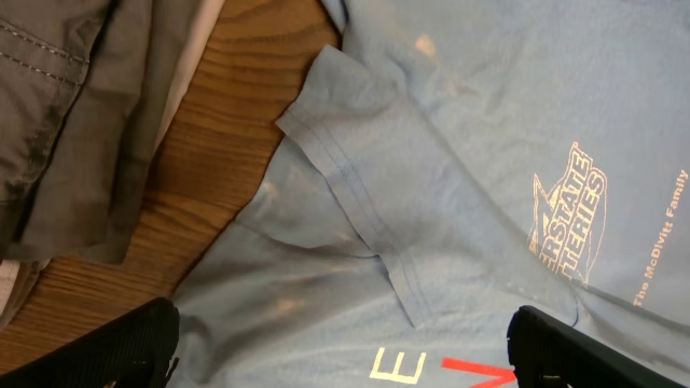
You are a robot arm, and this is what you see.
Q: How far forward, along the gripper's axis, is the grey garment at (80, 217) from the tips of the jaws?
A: 1.7 inches.
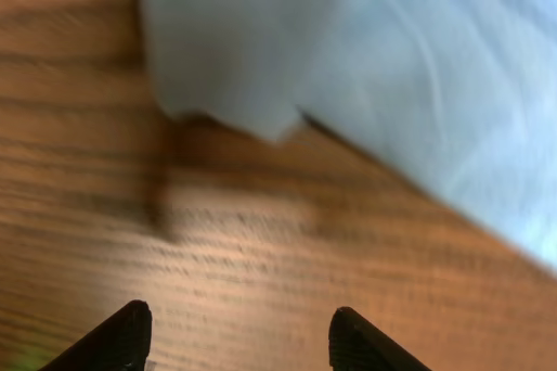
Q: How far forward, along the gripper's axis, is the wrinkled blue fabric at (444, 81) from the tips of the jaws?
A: 1.1 inches.
